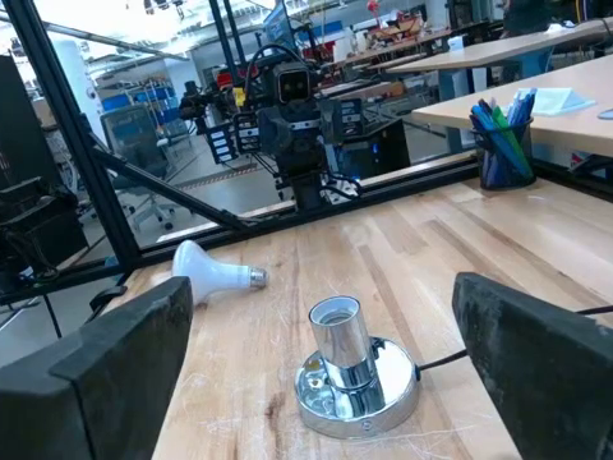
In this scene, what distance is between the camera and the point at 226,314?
50.7 cm

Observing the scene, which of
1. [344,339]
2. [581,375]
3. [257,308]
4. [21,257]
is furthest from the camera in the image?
[21,257]

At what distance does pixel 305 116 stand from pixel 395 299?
0.942ft

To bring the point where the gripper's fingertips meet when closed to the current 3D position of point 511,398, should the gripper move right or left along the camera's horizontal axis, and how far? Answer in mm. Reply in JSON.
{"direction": "right", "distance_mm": 37}

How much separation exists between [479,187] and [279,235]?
1.119 feet

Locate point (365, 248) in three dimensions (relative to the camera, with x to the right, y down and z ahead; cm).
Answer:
(8.2, 2.6, 58.0)

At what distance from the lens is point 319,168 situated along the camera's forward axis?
73.1 centimetres

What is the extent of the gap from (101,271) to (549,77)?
1.168 metres

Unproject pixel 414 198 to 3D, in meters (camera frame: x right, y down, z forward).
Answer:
(0.184, -0.053, 0.715)

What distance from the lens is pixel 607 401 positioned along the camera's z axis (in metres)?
0.064

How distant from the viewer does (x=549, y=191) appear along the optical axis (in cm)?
59.9

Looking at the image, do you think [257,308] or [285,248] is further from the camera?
[285,248]

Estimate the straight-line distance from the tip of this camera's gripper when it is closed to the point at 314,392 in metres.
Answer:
0.235

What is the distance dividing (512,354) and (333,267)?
18.36 inches

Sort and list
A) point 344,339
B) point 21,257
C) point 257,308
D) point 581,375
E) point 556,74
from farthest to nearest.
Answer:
point 556,74
point 21,257
point 257,308
point 344,339
point 581,375

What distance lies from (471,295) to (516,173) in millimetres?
620

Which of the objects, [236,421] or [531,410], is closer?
[531,410]

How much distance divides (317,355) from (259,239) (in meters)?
0.391

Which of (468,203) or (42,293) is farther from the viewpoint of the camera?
(42,293)

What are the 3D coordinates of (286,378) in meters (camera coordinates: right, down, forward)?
(-0.018, 0.134, 0.370)

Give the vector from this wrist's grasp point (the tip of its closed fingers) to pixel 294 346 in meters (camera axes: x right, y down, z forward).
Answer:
(-0.018, 0.098, 0.303)

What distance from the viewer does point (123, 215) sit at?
29.45 inches

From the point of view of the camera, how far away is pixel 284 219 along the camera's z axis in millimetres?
743

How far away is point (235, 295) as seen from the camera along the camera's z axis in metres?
0.549

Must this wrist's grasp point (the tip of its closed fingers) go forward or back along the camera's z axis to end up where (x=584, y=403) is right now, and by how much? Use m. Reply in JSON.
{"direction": "back", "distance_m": 0.041}

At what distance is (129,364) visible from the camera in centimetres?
7.1

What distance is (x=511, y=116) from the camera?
0.627 meters
